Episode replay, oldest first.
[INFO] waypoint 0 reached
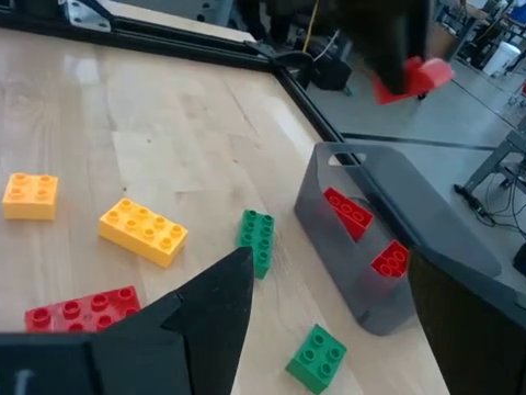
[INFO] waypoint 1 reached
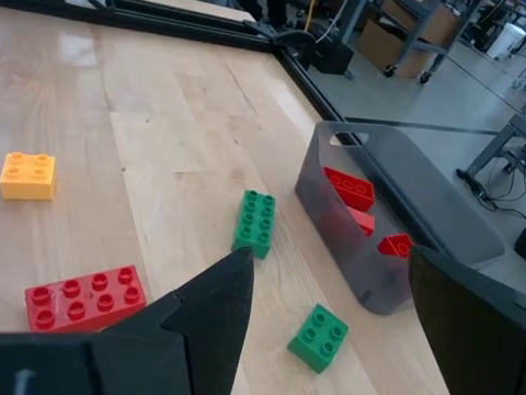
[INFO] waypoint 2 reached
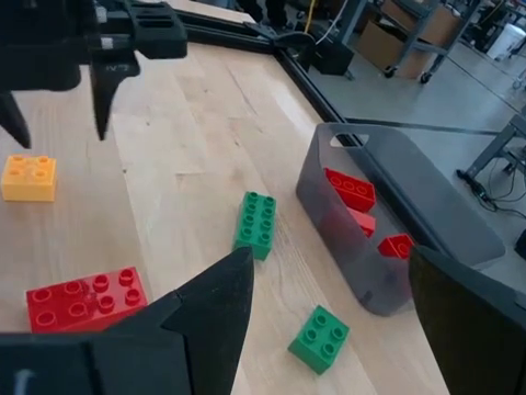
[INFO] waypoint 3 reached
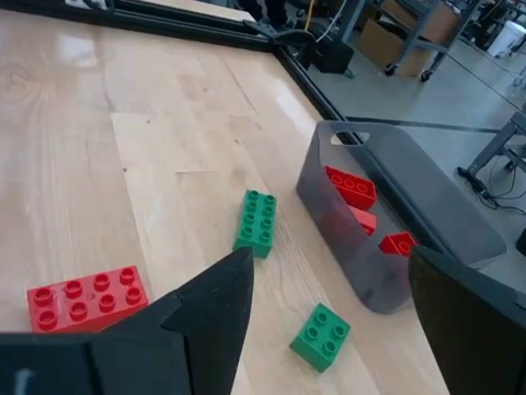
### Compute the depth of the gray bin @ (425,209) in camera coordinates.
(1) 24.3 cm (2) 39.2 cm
(2) 39.2 cm

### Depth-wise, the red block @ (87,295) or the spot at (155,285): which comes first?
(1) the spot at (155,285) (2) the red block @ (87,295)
(2) the red block @ (87,295)

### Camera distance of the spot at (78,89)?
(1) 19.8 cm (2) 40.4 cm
(2) 40.4 cm

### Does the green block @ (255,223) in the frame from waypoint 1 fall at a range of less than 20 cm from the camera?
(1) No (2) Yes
(1) No

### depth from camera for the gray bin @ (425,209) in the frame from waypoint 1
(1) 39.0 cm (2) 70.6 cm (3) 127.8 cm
(1) 39.0 cm

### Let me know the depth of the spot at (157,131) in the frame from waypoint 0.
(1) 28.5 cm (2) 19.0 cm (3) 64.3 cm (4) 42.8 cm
(4) 42.8 cm

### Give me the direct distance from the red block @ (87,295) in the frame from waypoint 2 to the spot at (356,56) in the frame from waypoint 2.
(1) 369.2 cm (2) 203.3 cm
(1) 369.2 cm

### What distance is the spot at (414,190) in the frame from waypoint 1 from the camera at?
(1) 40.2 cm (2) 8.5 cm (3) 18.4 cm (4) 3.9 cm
(1) 40.2 cm

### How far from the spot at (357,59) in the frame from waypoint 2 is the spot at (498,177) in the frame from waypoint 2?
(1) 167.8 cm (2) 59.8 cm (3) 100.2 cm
(1) 167.8 cm

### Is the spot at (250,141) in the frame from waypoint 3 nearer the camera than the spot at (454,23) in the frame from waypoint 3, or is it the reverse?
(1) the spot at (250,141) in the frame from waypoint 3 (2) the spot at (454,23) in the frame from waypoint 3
(1) the spot at (250,141) in the frame from waypoint 3

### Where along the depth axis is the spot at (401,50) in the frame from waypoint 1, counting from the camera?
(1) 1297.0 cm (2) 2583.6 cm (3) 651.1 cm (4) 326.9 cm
(4) 326.9 cm

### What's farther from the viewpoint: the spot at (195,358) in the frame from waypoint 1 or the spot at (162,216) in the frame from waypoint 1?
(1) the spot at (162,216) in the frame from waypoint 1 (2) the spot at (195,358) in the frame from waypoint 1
(1) the spot at (162,216) in the frame from waypoint 1

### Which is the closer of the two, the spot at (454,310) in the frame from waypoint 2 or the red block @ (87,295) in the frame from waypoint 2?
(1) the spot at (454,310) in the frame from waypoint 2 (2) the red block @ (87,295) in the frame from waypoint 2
(1) the spot at (454,310) in the frame from waypoint 2

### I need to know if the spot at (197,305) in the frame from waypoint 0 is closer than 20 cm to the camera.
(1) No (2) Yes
(2) Yes

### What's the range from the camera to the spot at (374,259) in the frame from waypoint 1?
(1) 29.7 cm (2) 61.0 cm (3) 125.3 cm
(1) 29.7 cm

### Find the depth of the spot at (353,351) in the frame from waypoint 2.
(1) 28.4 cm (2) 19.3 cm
(1) 28.4 cm

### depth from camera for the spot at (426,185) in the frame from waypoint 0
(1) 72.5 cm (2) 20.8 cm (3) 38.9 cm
(3) 38.9 cm

